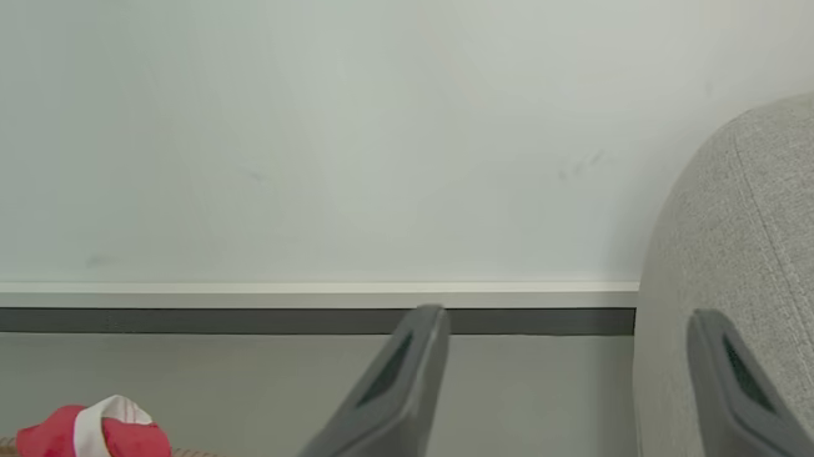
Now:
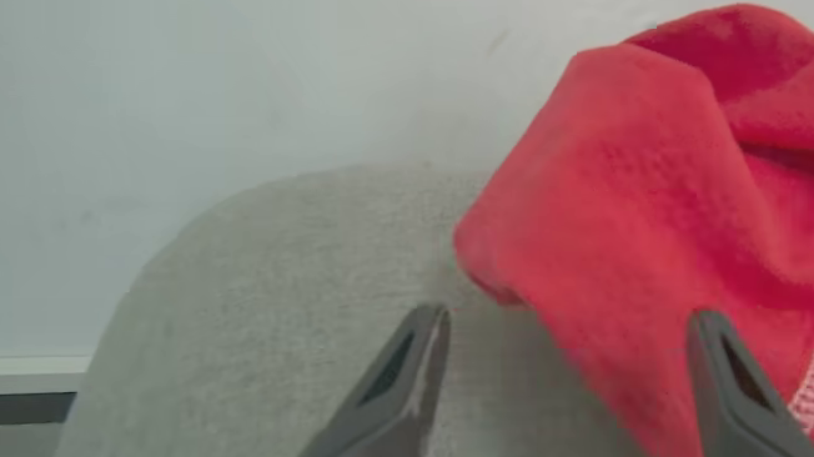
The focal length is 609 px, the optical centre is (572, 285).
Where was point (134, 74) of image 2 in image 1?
[583, 64]
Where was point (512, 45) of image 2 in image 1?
out of view
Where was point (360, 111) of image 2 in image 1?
[727, 74]
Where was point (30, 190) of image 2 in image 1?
[506, 155]
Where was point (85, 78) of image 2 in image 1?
[553, 71]
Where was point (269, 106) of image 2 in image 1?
[665, 78]
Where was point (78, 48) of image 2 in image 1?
[552, 50]
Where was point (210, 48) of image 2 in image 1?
[633, 39]
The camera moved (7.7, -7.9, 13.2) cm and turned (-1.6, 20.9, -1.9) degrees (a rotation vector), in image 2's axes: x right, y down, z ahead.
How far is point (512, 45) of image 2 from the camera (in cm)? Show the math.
In image 1: out of view, so can't triangulate
Depth ≈ 36.0 cm
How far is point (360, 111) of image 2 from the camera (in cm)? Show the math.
In image 1: (727, 74)
Lens distortion: small
Without the rotation = (727, 74) rotated by (1.6, -20.9, 1.9) degrees = (509, 62)
Disparity in x = 509 − 360 = 149 px
Pixels from centre = 509 − 572 = -63 px
Depth = (focal length × move right − pixels from centre × move ahead) / disparity = (609 × 7.7 − (-63) × 13.2) / 149 = (4689.3 − (-831.6)) / 149 = 5520.9 / 149 = 37.1 cm
